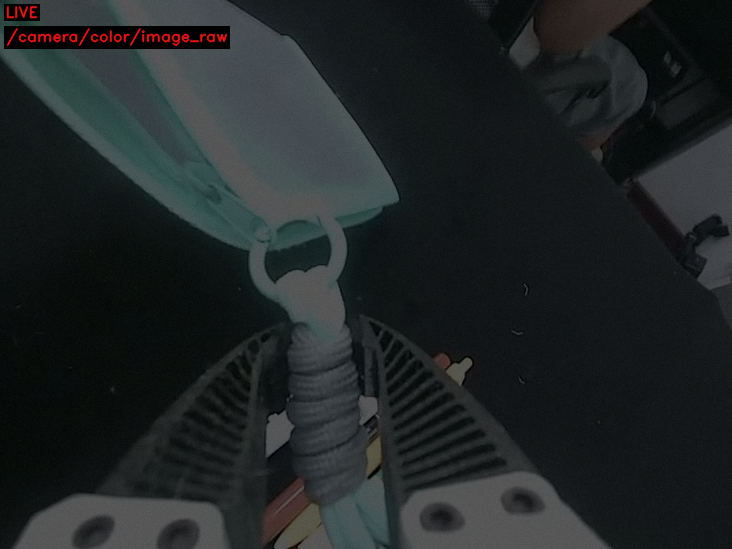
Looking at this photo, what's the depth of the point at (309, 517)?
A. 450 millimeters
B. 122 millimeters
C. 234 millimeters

C. 234 millimeters

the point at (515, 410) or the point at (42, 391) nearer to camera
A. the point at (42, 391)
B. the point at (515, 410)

A. the point at (42, 391)

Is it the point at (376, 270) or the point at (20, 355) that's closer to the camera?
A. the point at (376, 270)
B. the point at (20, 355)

B. the point at (20, 355)

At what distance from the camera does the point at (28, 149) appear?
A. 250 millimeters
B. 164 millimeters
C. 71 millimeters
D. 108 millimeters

A. 250 millimeters

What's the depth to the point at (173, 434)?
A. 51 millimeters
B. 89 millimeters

B. 89 millimeters

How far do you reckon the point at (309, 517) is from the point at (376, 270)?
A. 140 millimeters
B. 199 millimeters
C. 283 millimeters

A. 140 millimeters

